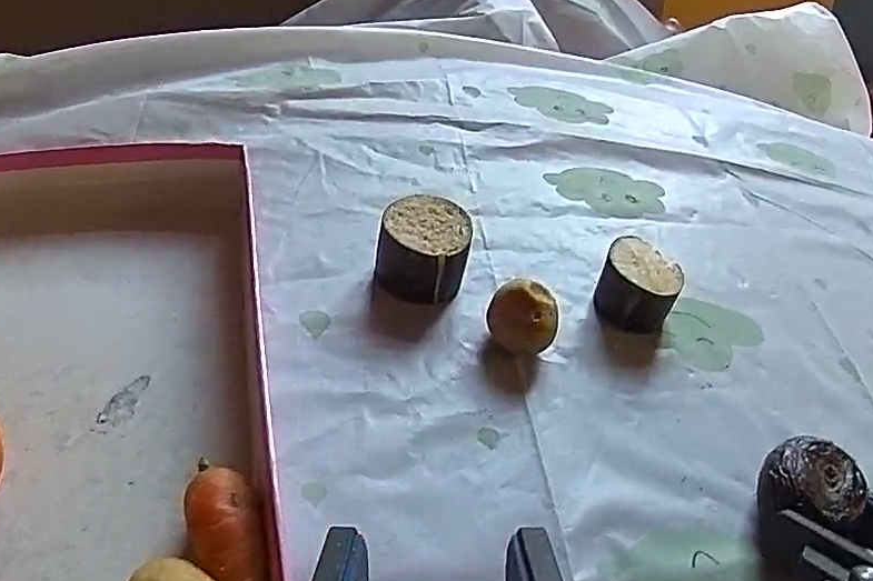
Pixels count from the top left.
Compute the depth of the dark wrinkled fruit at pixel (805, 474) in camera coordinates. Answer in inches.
7.9 inches
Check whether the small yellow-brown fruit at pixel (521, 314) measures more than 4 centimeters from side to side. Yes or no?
No
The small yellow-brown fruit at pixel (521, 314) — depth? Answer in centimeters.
23.5 centimeters
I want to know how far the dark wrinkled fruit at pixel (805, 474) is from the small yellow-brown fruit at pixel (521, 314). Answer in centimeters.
11.2 centimeters
